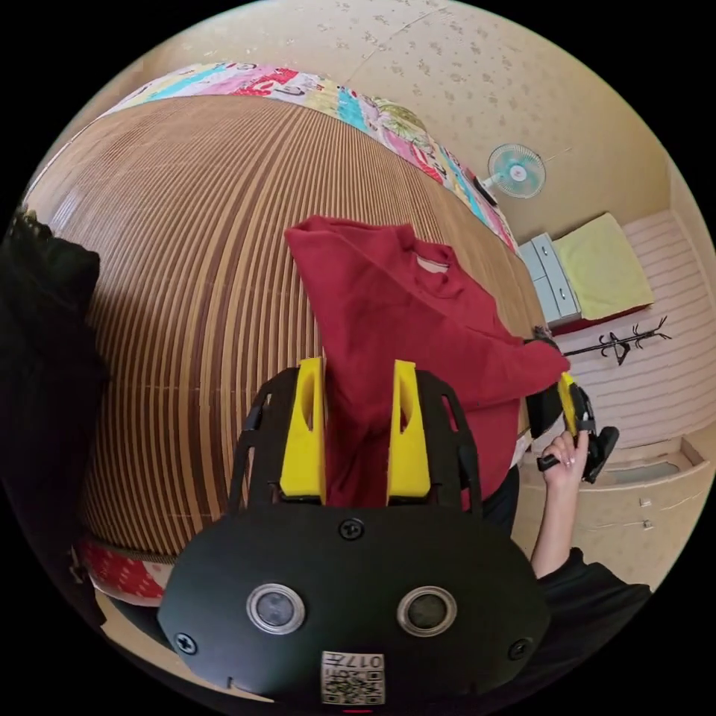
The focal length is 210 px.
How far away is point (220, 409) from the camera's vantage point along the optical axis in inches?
7.12

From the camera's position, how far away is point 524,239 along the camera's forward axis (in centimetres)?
213.0

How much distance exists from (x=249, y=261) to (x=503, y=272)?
1091 millimetres

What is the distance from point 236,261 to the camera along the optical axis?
213mm

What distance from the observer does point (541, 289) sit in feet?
6.594

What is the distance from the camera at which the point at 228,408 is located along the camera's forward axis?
0.186 m

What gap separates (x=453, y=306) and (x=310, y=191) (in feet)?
1.274

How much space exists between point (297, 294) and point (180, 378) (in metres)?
0.170

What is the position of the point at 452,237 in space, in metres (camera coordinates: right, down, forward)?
(0.304, -0.430, 0.588)

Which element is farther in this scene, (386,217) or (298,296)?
(386,217)

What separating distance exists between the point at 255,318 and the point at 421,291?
0.992 feet

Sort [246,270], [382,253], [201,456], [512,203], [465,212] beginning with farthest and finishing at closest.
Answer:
[512,203], [465,212], [382,253], [246,270], [201,456]

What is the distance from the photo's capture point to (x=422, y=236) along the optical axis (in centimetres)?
48.4

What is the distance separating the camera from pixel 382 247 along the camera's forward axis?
34.7 centimetres

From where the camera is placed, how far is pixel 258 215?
23.6 cm

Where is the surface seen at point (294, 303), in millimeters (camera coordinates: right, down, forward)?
(-85, -77, 247)

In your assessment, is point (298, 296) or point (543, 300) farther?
point (543, 300)

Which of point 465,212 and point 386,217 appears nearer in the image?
point 386,217

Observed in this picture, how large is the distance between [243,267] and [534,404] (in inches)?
40.05

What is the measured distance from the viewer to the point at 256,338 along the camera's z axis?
0.215 m

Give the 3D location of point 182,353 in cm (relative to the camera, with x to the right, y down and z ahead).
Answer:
(-18.3, -1.2, 16.6)

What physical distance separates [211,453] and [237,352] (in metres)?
0.110

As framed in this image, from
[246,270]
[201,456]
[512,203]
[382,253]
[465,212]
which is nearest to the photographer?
[201,456]
